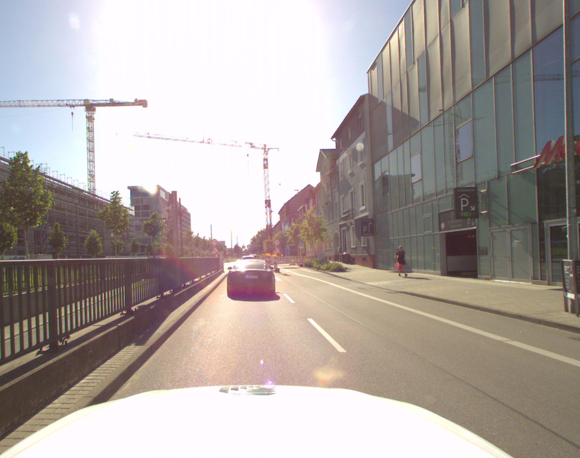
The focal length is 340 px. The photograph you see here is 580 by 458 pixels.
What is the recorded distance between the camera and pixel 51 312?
3.33 m

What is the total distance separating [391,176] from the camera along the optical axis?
28.2 metres

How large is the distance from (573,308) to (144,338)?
957 cm

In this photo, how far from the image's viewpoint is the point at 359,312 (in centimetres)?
958

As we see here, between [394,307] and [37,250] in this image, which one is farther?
[37,250]

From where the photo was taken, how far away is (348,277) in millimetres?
23799

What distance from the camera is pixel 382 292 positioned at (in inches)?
593

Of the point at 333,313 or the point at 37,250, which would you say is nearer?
the point at 333,313

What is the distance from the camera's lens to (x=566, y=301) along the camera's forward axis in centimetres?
914

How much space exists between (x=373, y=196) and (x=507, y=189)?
15828 millimetres

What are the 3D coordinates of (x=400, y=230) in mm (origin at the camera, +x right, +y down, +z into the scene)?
(7937, 159, 26687)

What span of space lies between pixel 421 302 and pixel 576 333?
14.6 ft

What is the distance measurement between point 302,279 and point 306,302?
11.3 meters

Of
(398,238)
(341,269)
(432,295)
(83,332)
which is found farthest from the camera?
(341,269)

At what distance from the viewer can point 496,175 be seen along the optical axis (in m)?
17.1

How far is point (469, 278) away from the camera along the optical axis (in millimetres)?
18889

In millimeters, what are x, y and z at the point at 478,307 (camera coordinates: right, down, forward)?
(5302, 2261, 10501)

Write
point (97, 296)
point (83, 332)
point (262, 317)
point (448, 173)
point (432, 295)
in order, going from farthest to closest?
point (448, 173) → point (432, 295) → point (262, 317) → point (97, 296) → point (83, 332)

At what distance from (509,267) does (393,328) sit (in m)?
11.3

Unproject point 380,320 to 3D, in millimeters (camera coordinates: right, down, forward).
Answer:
(2098, 2178, 8407)

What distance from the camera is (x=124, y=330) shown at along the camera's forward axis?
16.3 ft

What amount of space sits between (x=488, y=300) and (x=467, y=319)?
309cm

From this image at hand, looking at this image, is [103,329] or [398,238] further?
[398,238]
